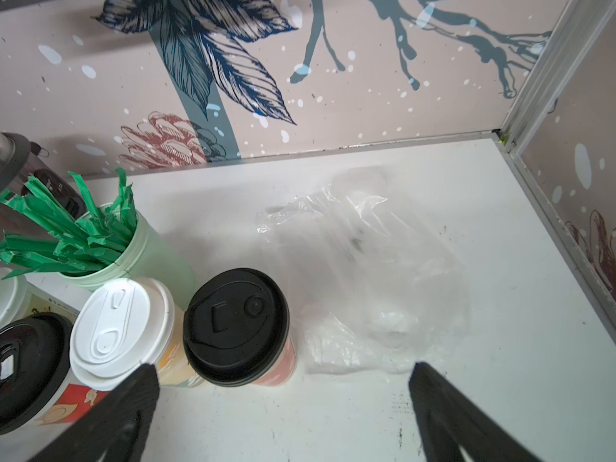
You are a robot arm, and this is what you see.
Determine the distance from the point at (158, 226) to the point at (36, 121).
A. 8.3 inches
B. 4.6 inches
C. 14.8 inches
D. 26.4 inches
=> C.
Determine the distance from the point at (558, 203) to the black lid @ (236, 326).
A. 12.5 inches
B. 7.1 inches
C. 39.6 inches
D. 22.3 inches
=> D.
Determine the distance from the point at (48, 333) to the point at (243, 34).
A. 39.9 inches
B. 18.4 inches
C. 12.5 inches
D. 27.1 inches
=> B.
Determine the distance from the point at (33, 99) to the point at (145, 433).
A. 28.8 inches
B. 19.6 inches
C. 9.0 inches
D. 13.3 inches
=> A.
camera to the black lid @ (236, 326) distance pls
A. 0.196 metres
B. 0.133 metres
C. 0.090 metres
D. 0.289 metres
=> A.
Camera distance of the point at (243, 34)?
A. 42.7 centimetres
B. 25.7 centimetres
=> A.
